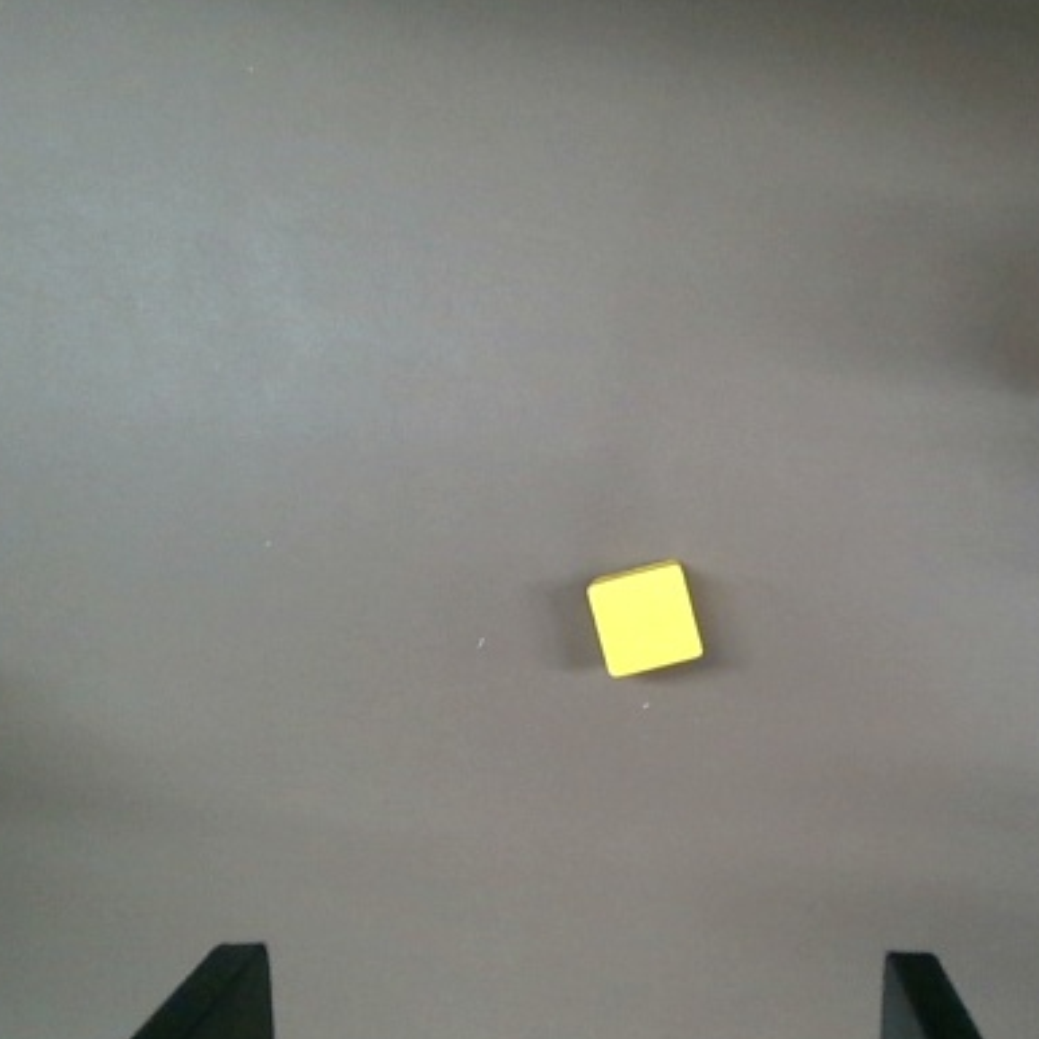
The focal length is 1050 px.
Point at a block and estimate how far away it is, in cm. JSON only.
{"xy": [650, 623], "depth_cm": 53.5}
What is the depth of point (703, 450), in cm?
57.5
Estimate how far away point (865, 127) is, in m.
0.56
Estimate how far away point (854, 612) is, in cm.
58.3
